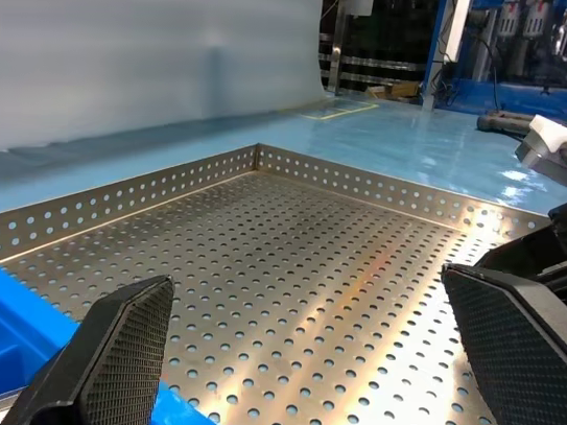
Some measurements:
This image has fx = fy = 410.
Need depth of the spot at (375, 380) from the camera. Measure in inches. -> 10 inches
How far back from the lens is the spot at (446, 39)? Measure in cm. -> 127 centimetres
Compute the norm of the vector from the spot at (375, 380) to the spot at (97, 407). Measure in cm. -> 21 centimetres
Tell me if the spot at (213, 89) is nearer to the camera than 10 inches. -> nope
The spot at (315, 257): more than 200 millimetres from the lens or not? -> yep
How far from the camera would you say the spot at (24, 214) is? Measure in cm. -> 33 centimetres
